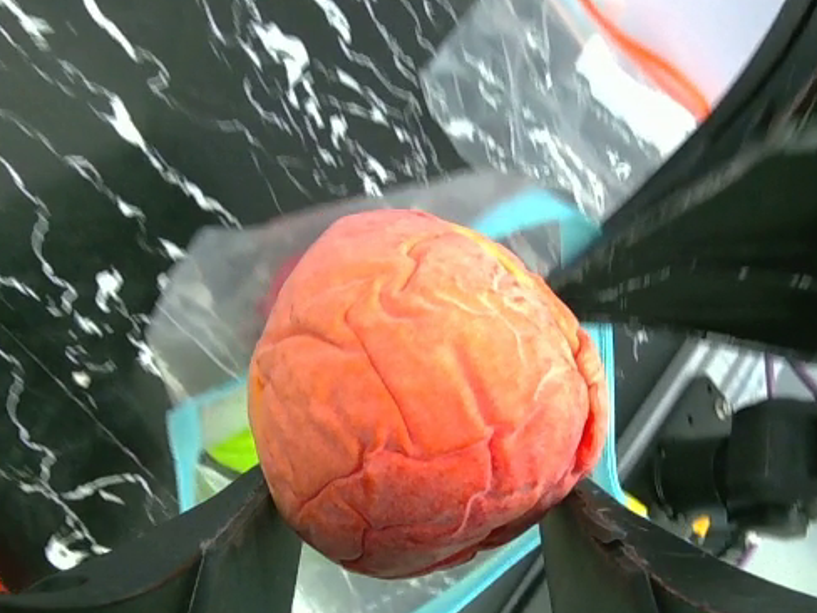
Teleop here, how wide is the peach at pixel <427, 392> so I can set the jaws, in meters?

0.058 m

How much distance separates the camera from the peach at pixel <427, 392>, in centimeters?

Its depth is about 9.5 cm.

